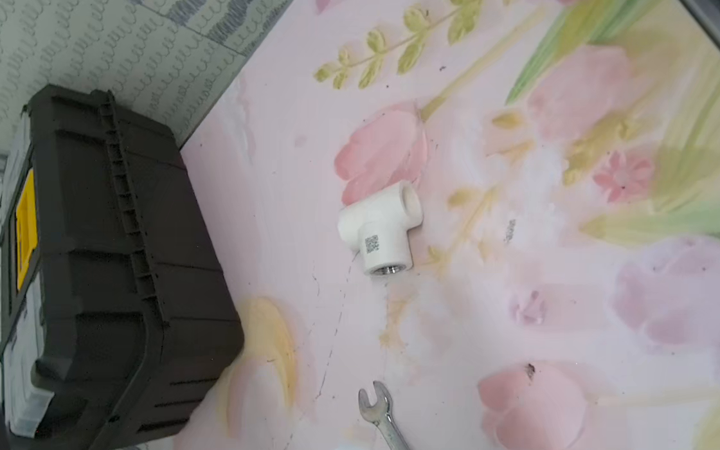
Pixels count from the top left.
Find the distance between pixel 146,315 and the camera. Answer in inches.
15.3
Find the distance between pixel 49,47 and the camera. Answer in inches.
21.6
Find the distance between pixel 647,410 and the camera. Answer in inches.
8.8
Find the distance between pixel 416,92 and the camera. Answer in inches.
14.3
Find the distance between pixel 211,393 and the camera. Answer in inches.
19.5
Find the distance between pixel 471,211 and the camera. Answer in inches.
12.3
